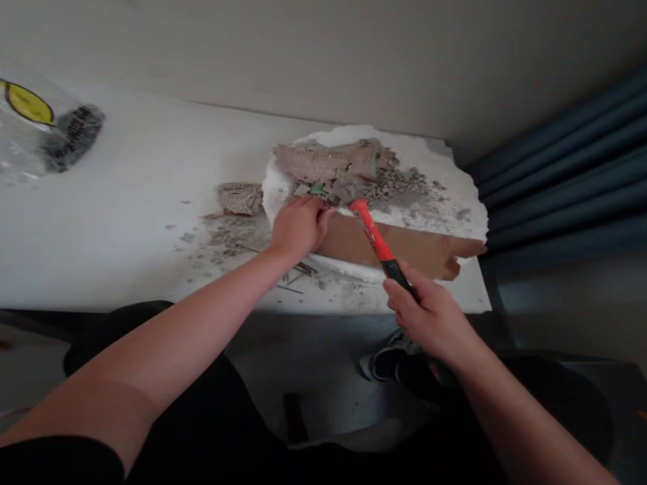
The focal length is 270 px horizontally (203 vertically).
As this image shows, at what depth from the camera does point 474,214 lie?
528 millimetres

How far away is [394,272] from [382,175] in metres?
0.283

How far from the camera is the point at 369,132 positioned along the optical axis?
0.555 m

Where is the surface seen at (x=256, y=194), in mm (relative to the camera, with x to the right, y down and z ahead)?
(-132, -127, 534)

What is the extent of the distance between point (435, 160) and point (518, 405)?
52.8 centimetres

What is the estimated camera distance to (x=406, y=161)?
54.8cm

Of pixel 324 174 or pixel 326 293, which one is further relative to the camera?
pixel 326 293

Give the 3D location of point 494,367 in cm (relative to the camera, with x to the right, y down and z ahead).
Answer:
(15.4, 14.7, 26.0)

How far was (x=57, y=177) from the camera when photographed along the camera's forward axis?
0.507 metres

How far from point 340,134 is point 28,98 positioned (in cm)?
52.5

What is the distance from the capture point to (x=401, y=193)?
0.506 metres

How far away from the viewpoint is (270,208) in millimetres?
446

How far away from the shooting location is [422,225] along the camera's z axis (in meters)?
0.491

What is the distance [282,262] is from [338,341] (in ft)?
2.066

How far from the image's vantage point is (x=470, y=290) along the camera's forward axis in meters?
0.579

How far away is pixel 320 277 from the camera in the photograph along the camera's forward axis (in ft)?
1.722

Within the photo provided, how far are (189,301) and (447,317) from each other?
0.868 feet

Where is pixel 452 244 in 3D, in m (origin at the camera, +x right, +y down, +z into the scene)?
(0.205, 0.003, 0.437)

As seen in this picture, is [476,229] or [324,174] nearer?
[324,174]

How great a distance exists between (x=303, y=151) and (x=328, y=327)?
26.75 inches
